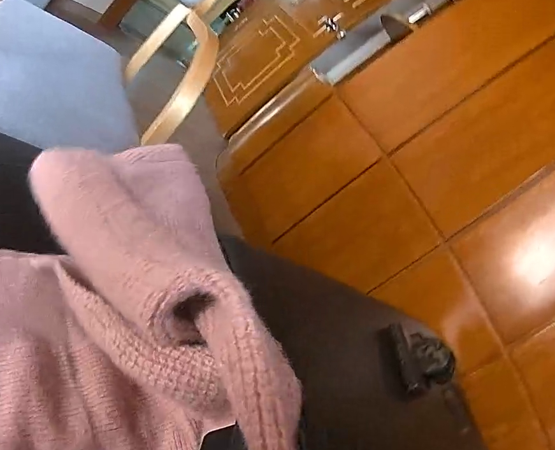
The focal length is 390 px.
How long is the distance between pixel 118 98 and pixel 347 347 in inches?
24.91

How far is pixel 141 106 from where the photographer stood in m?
1.874

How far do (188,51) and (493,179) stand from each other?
2614mm

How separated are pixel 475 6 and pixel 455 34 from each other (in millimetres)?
190

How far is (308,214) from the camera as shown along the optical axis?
1610 millimetres

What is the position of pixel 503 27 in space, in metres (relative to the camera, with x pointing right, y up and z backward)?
(0.876, 0.835, -1.229)

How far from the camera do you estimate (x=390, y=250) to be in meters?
1.373

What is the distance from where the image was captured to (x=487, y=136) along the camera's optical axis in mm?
1227

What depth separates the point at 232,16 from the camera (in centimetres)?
283.7

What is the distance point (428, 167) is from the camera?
1.342 metres

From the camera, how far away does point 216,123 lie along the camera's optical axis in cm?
244.2

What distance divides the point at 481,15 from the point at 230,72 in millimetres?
1661

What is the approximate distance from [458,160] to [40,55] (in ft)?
4.194

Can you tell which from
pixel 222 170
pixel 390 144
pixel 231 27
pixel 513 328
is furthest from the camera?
pixel 231 27

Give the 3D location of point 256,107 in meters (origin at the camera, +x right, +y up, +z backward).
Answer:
(-0.124, 0.705, -2.271)

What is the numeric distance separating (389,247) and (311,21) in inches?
62.99

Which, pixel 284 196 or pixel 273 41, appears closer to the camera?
pixel 284 196

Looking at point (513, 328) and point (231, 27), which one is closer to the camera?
point (513, 328)

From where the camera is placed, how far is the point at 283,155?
1753 mm

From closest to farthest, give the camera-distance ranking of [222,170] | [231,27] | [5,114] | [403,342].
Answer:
[5,114], [403,342], [222,170], [231,27]

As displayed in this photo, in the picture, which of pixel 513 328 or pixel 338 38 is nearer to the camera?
pixel 513 328

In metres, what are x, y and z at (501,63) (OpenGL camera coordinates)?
(0.830, 0.652, -1.222)

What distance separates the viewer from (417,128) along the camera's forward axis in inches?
54.77
